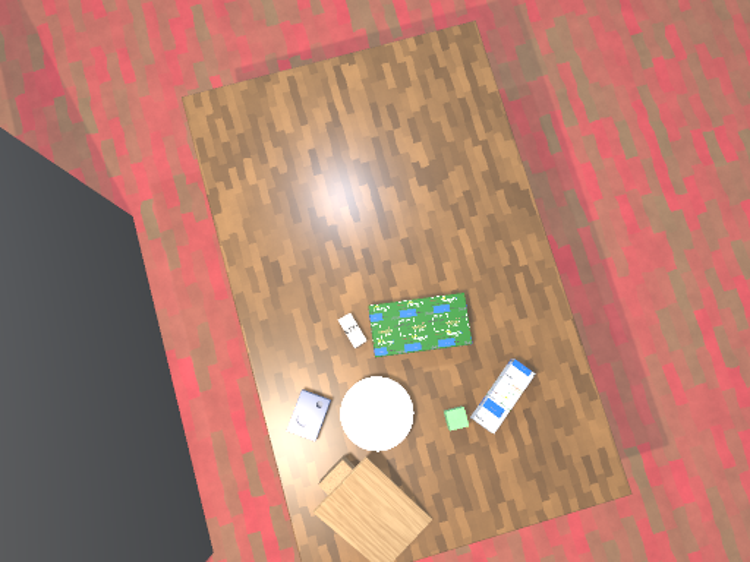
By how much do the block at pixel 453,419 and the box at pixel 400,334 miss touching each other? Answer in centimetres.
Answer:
Approximately 10 centimetres
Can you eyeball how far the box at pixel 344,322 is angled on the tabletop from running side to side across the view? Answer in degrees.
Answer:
Approximately 59°
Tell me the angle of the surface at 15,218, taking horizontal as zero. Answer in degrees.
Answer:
Approximately 90°
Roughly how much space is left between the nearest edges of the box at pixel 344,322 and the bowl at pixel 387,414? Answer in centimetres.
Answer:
Approximately 6 centimetres
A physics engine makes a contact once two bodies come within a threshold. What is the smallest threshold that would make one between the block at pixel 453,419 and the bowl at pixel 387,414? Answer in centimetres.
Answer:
Approximately 6 centimetres
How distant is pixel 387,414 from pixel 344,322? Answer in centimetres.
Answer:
Approximately 18 centimetres
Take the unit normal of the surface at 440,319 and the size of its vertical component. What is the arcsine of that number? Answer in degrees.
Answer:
Approximately 90°
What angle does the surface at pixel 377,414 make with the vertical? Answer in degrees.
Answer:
Approximately 90°
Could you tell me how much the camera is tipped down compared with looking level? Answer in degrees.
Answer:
Approximately 82°
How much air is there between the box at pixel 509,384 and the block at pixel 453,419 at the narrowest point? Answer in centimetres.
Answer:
Approximately 1 centimetre
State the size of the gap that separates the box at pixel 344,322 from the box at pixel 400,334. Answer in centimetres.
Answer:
Approximately 1 centimetre
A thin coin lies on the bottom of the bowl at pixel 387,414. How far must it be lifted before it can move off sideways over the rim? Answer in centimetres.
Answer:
Approximately 3 centimetres
